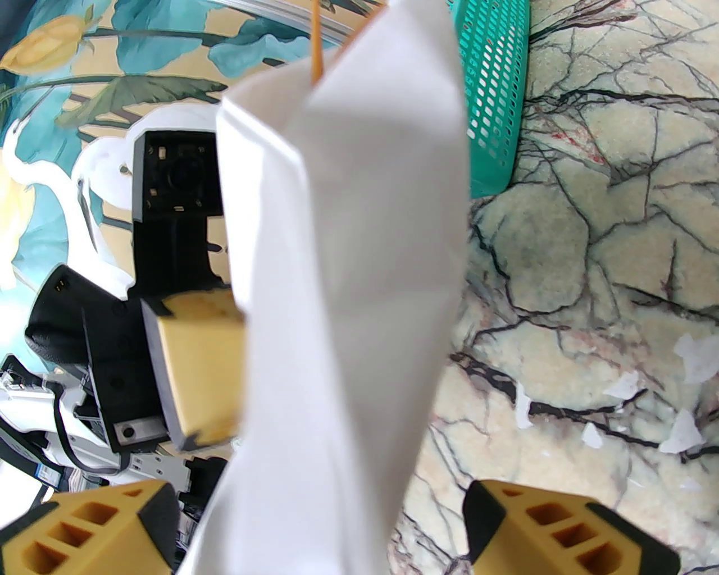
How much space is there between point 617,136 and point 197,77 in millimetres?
681

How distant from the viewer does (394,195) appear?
0.073 meters

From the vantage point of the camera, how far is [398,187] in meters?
0.073

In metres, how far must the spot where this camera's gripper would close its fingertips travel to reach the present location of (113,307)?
0.109

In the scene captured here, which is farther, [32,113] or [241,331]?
[32,113]

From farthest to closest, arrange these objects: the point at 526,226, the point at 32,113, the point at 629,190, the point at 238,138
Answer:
the point at 32,113, the point at 526,226, the point at 629,190, the point at 238,138

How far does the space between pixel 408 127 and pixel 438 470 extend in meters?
0.241

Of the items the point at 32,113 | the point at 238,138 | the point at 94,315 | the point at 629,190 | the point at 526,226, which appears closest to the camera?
the point at 238,138

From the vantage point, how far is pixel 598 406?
14.3 centimetres

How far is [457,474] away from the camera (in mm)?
220

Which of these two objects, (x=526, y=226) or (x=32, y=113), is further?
(x=32, y=113)

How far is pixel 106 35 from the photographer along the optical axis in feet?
1.725

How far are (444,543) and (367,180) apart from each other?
0.787 ft

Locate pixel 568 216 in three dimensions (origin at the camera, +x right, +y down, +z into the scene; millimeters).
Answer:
(159, -49, 202)

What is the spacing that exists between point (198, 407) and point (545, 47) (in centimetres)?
39.5

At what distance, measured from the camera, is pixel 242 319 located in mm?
104

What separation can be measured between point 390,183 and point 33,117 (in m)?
0.840

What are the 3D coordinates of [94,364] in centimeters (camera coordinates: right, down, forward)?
(-9.3, 3.0, 13.0)

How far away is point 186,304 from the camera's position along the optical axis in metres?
0.121

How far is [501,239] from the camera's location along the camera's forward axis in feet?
0.875

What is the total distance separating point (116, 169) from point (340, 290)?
27.61 inches

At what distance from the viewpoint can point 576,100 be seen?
0.207 metres

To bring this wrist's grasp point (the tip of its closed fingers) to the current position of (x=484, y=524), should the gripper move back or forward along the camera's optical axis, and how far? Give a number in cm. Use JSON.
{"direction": "back", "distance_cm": 1.7}

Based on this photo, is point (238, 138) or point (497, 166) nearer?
point (238, 138)

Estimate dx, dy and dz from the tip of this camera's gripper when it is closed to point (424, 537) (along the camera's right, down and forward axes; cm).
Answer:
(7.0, 12.8, 12.9)

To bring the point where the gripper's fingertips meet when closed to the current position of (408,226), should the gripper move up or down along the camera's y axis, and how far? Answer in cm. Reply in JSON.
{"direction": "up", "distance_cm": 6.2}

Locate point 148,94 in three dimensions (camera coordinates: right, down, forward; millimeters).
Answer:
(-334, -375, 584)
